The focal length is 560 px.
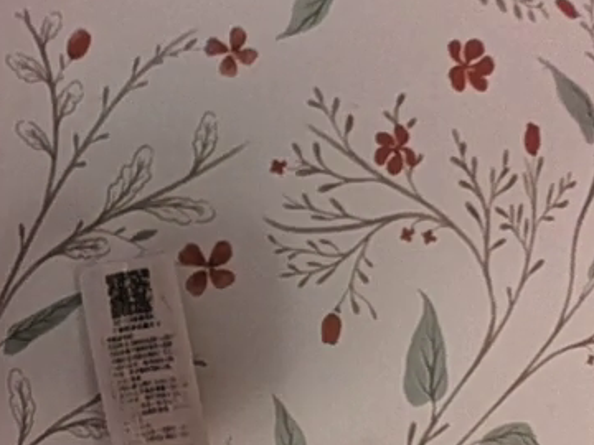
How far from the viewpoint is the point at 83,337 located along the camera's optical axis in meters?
0.129

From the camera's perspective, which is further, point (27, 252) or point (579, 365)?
point (579, 365)

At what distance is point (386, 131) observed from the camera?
0.485 feet

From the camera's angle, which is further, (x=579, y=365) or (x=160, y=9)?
(x=579, y=365)

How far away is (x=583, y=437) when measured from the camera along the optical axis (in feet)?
0.551

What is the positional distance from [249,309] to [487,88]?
93mm

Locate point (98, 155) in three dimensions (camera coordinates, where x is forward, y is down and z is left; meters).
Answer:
(0.130, -0.017, 0.048)

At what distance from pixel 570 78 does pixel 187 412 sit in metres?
0.151

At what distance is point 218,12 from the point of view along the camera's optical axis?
0.137m

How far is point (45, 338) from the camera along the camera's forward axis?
12.7 centimetres

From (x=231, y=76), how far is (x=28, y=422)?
0.103 meters

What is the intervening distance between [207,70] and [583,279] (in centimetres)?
13.0

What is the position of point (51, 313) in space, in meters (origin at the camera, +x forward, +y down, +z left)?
(0.127, 0.022, 0.060)

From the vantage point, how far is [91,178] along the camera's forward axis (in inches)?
5.11

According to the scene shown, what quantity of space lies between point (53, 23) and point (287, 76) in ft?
0.201

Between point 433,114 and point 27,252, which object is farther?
point 433,114

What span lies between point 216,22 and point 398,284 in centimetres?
8.3

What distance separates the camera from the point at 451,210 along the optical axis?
6.01 inches

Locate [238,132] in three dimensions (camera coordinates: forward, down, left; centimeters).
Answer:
(13.8, -2.2, 1.4)

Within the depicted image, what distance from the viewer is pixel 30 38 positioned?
125 mm

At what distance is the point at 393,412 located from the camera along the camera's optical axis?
150 millimetres
